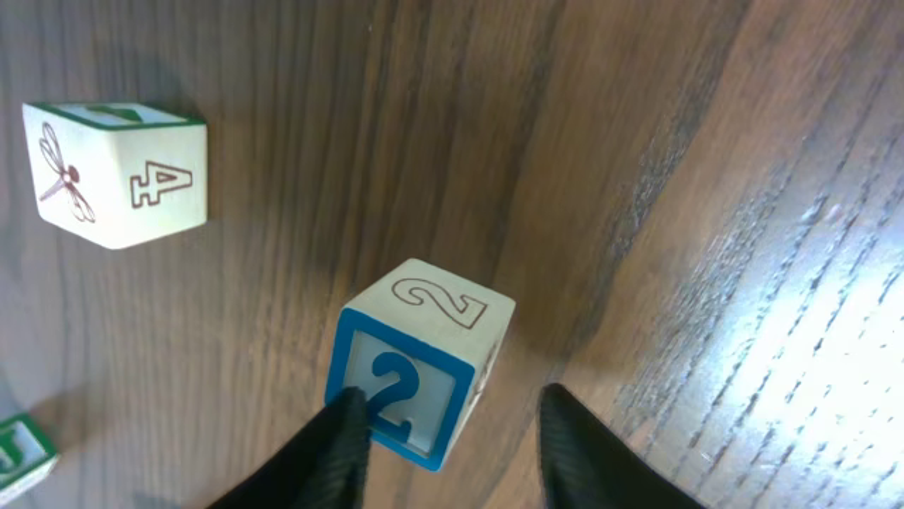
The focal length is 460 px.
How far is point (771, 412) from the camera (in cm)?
9.5
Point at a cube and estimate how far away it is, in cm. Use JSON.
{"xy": [30, 454], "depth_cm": 22.6}
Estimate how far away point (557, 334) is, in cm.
10.8
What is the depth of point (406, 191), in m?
0.111
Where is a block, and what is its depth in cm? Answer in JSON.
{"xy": [421, 327], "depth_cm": 8.9}
